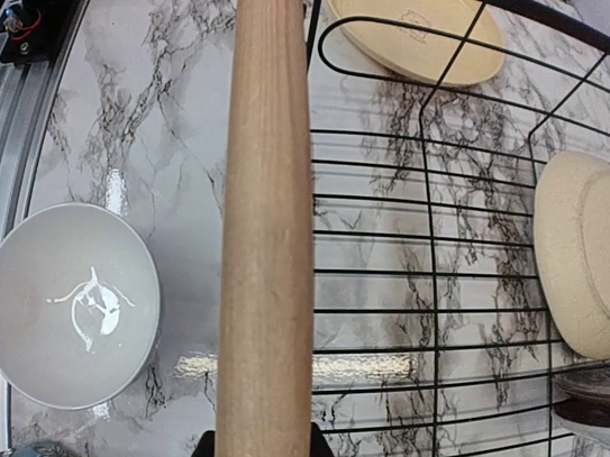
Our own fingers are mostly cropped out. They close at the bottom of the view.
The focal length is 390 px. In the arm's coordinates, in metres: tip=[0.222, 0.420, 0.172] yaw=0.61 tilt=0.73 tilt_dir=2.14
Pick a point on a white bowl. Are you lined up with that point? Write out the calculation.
White bowl: pixel (72, 308)
Where the gripper would land if lowered vertically: (256, 442)
Error right in the image: about -0.120 m
Error up in the image: about 0.052 m
Image right, in the arm's axes = (cos(yaw), sin(yaw)) = (cos(0.61), sin(0.61)) = (0.820, 0.573)
Image up, in the arm's axes = (-sin(yaw), cos(yaw)) = (-0.573, 0.820)
Move = error right * image right + error up * image up = -0.120 * (0.820, 0.573) + 0.052 * (-0.573, 0.820) = (-0.128, -0.026) m
Goal = tip + move = (0.222, 0.420) + (-0.128, -0.026) = (0.094, 0.394) m
Distance to move = sqrt((-0.128)^2 + (-0.026)^2) = 0.131 m
Lined up (within 0.02 m)? 0.131 >= 0.02, so no
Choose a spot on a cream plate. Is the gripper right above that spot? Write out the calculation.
Cream plate: pixel (574, 220)
Where the gripper would land if lowered vertically: (256, 442)
Error right in the image: about 0.265 m
Error up in the image: about 0.107 m
Image right, in the arm's axes = (cos(yaw), sin(yaw)) = (cos(0.61), sin(0.61)) = (0.820, 0.573)
Image up, in the arm's axes = (-sin(yaw), cos(yaw)) = (-0.573, 0.820)
Move = error right * image right + error up * image up = 0.265 * (0.820, 0.573) + 0.107 * (-0.573, 0.820) = (0.156, 0.240) m
Goal = tip + move = (0.222, 0.420) + (0.156, 0.240) = (0.378, 0.660) m
Distance to move = sqrt(0.156^2 + 0.240^2) = 0.286 m
Lined up (within 0.02 m)? 0.286 >= 0.02, so no
